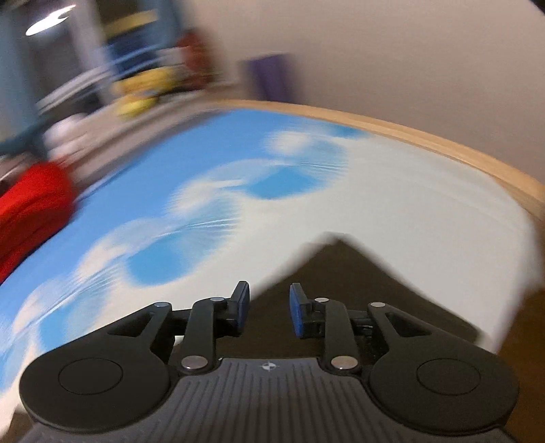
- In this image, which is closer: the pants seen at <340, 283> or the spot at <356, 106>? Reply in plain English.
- Between the pants seen at <340, 283> and the spot at <356, 106>, the lens is nearest to the pants seen at <340, 283>.
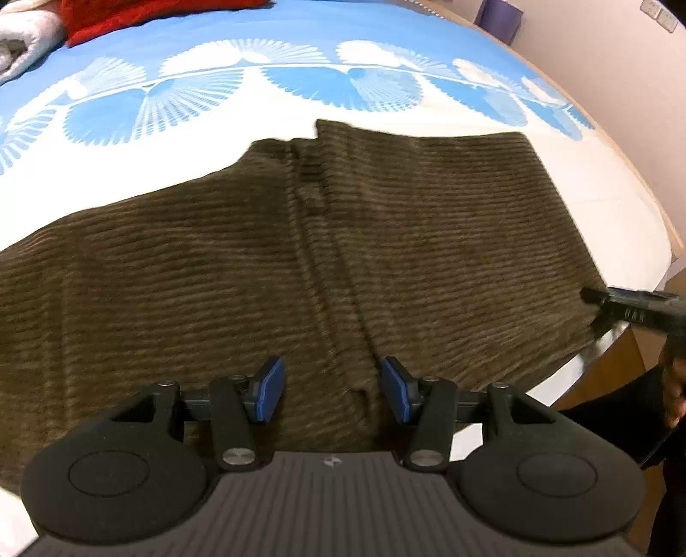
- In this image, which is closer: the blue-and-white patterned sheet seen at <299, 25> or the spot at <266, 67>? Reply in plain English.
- Between the blue-and-white patterned sheet seen at <299, 25> and the spot at <266, 67>, the lens is nearest to the spot at <266, 67>.
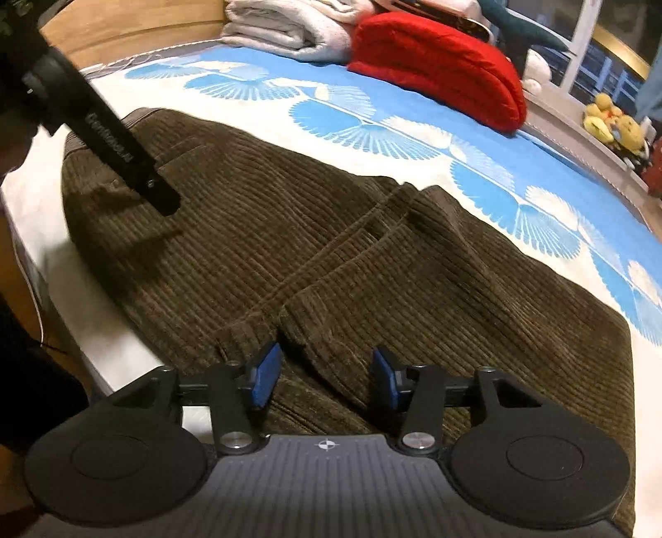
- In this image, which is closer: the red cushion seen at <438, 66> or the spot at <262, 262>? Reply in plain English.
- Between the red cushion seen at <438, 66> and the spot at <262, 262>, the lens is nearest to the spot at <262, 262>.
